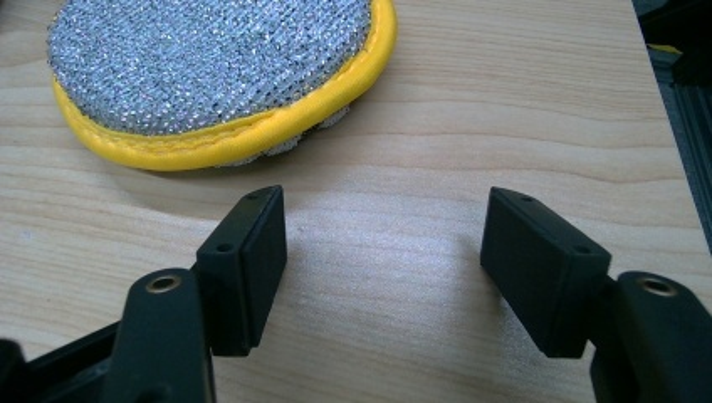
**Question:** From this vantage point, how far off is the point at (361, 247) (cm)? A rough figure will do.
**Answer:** 11cm.

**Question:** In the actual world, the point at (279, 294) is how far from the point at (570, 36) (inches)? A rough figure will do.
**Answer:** 6in.

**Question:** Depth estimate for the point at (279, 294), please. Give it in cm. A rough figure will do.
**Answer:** 10cm.

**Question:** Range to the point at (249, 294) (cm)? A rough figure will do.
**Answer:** 7cm.

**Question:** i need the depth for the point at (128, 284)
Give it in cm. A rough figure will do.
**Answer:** 11cm.

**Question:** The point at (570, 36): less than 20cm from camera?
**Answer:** Yes.

